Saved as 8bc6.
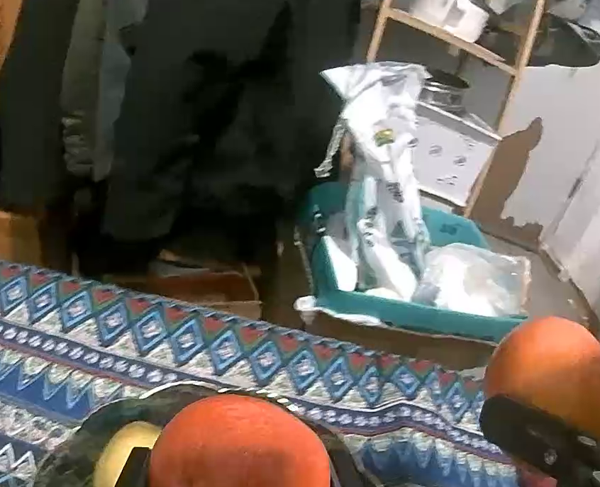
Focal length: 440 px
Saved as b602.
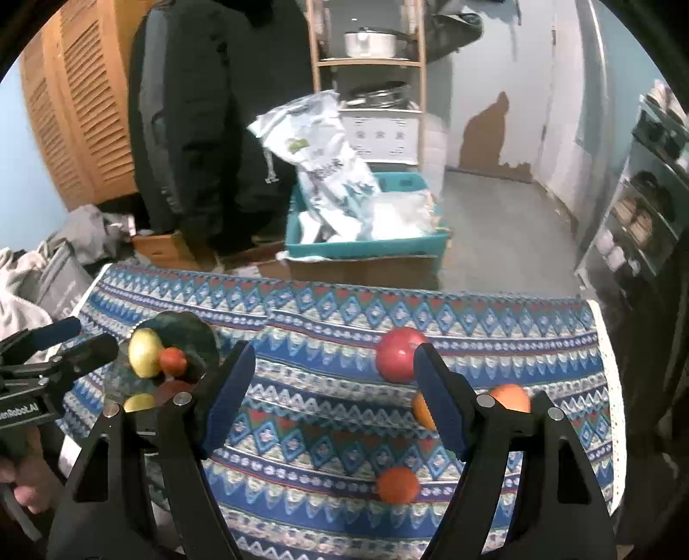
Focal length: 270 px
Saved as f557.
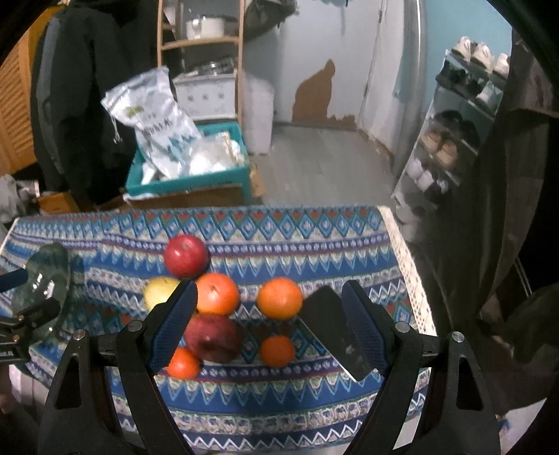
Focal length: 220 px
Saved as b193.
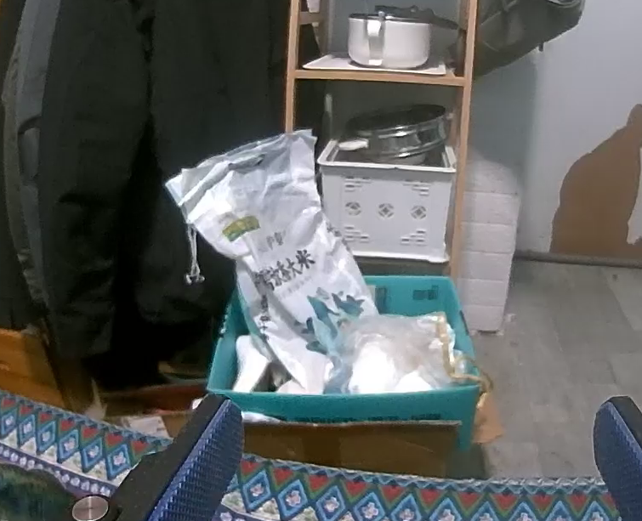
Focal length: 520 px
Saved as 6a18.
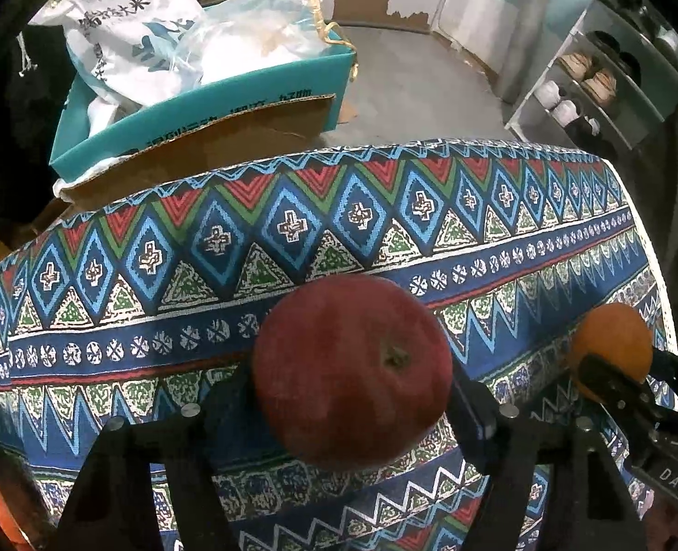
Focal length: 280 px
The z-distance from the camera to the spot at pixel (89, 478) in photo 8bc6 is 0.8ft.
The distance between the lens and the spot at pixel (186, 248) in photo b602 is 2.9ft.
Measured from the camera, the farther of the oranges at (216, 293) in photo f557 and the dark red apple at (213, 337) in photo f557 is the oranges.
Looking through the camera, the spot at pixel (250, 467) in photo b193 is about 1.6ft away.
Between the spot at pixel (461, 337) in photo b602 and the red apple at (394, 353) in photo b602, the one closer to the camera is the red apple at (394, 353) in photo b602.
